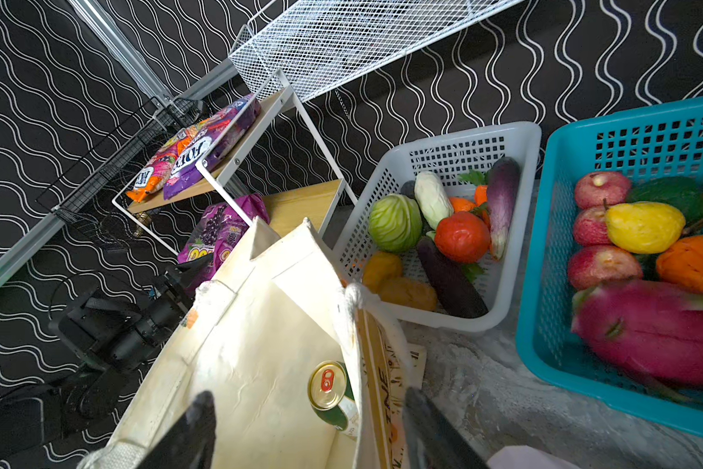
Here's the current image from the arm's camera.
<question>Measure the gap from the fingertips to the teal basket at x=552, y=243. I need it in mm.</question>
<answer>about 377 millimeters</answer>
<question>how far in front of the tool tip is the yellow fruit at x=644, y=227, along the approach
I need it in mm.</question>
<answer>about 204 millimeters</answer>
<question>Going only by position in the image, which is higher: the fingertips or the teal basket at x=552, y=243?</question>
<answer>the teal basket at x=552, y=243</answer>
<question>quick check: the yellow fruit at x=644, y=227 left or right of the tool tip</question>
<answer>right</answer>
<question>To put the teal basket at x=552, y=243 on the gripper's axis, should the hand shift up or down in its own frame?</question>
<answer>down</answer>
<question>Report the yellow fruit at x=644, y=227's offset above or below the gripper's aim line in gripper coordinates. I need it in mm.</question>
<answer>down 32 millimeters</answer>
